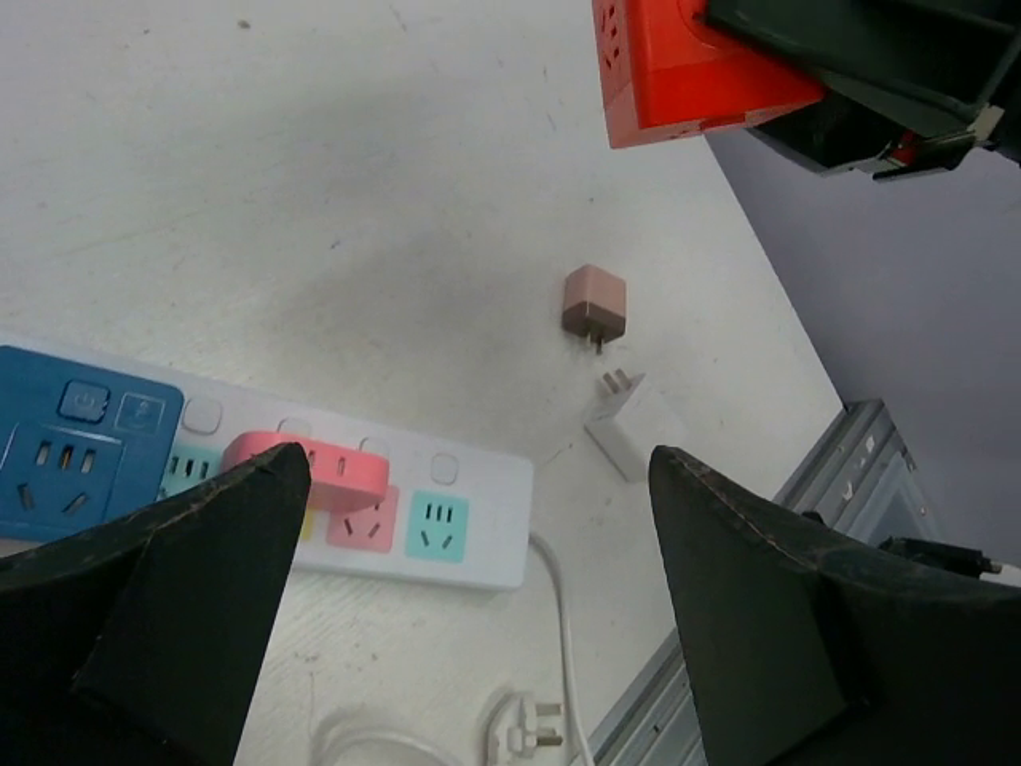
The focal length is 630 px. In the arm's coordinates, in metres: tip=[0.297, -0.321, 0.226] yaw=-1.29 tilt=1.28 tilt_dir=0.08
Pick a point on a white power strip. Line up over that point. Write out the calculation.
White power strip: pixel (473, 487)
Going straight down, the gripper lands at: (257, 532)
Offset right in the picture ~ 0.105 m
Offset up in the picture ~ 0.029 m
Picture right, in the arm's axes = (cos(yaw), sin(yaw)) = (cos(-1.29), sin(-1.29)) = (0.277, -0.961)
Picture up, in the arm's axes = (-sin(yaw), cos(yaw)) = (0.961, 0.277)
Move = offset right * picture right + offset up * picture up = 0.105 * (0.277, -0.961) + 0.029 * (0.961, 0.277) = (0.057, -0.093) m
New position = tip + move = (0.297, -0.321) + (0.057, -0.093) = (0.354, -0.414) m
Distance to move = sqrt(0.057**2 + (-0.093)**2) = 0.109 m
Lined up to begin with (within 0.02 m)? 0.109 >= 0.02, so no
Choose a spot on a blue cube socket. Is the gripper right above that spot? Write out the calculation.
Blue cube socket: pixel (86, 431)
Going straight down, the gripper lands at: (257, 532)
Offset right in the picture ~ -0.080 m
Offset up in the picture ~ 0.020 m
Picture right, in the arm's axes = (cos(yaw), sin(yaw)) = (cos(-1.29), sin(-1.29)) = (0.277, -0.961)
Picture up, in the arm's axes = (-sin(yaw), cos(yaw)) = (0.961, 0.277)
Move = offset right * picture right + offset up * picture up = -0.080 * (0.277, -0.961) + 0.020 * (0.961, 0.277) = (-0.003, 0.082) m
New position = tip + move = (0.297, -0.321) + (-0.003, 0.082) = (0.294, -0.239) m
Distance to move = sqrt((-0.003)**2 + 0.082**2) = 0.082 m
Lined up (within 0.02 m)? 0.082 >= 0.02, so no
